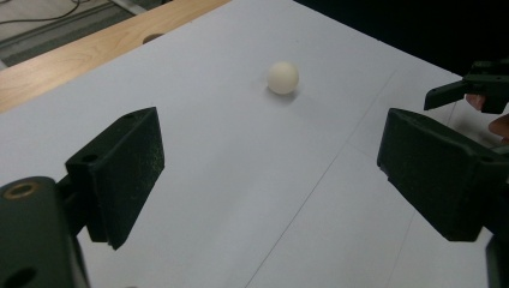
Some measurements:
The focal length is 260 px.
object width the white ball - 36 mm.
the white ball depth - 307 mm.
